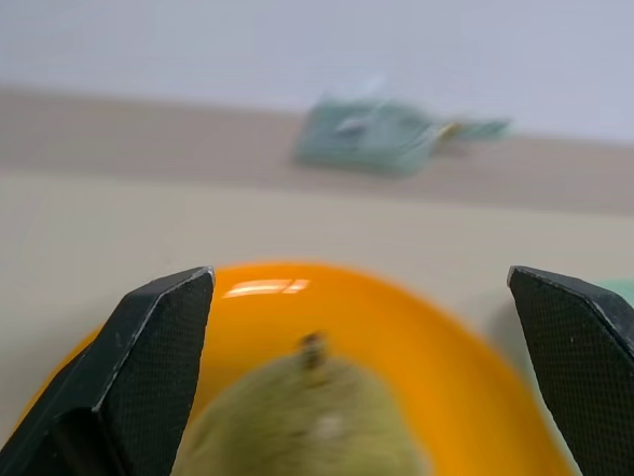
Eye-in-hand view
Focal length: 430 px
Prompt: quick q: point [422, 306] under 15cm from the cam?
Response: no

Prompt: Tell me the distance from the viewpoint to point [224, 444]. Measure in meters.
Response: 0.10m, roughly.

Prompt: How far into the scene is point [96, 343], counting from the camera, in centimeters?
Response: About 7cm.

